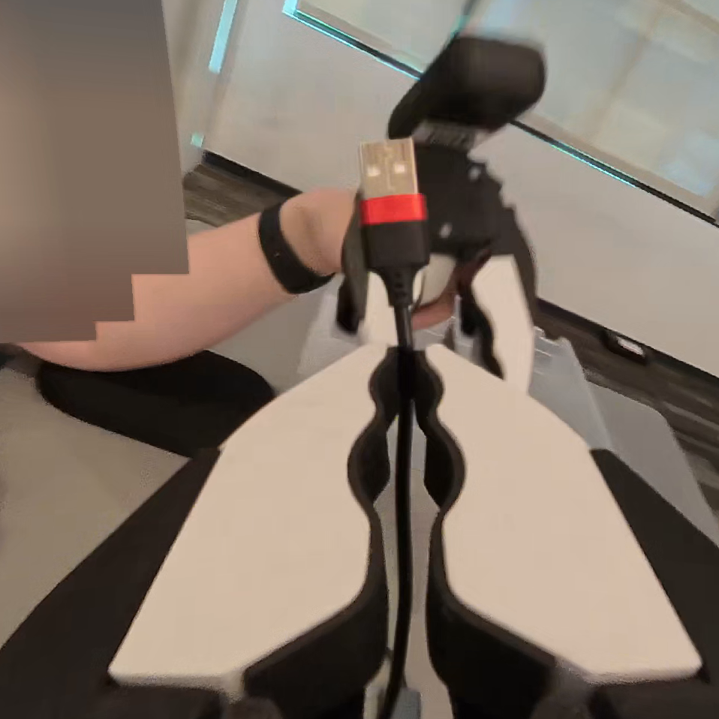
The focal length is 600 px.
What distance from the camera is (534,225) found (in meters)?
2.979

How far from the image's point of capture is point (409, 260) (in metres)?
0.132

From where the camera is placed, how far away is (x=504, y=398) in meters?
0.106

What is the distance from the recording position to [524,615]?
0.067 metres

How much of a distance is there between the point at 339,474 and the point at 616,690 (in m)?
0.047

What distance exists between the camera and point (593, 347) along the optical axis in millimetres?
3057

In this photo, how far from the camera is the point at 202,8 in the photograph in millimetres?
2357

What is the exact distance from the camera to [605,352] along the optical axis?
3.058 metres

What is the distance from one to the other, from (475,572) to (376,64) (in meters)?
2.972

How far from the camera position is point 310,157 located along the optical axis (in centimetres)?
297.6

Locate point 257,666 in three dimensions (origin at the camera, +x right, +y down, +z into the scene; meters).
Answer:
(-0.010, 0.033, 0.065)

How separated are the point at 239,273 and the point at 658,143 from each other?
2.944m

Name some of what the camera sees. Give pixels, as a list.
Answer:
- black USB cable (402, 481)

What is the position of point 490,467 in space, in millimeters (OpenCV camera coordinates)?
(20, 17, 90)
